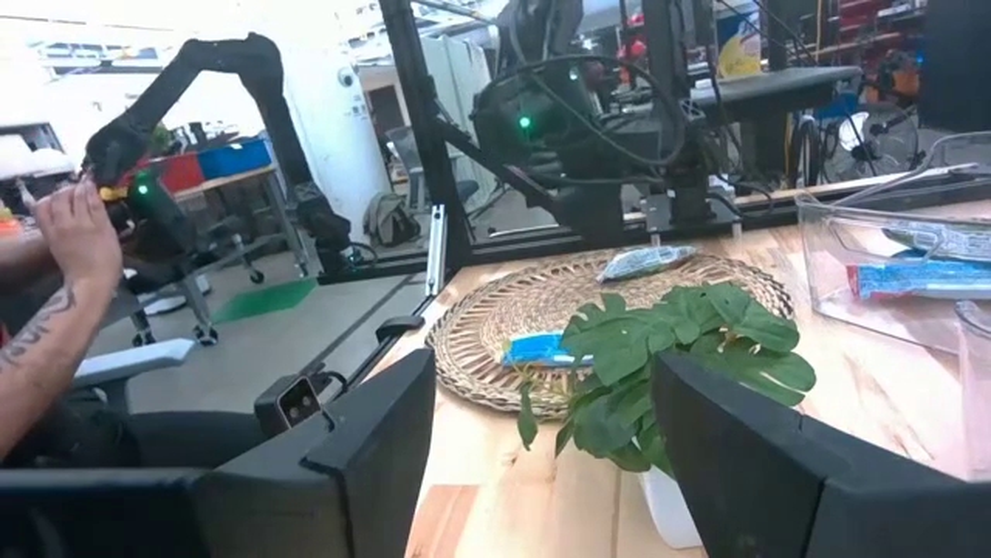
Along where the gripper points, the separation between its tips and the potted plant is twelve centimetres.
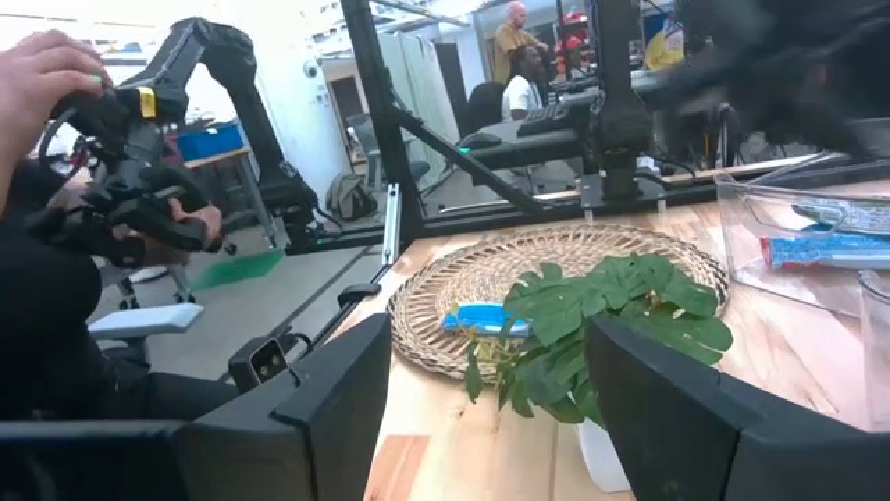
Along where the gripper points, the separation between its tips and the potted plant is twelve centimetres.
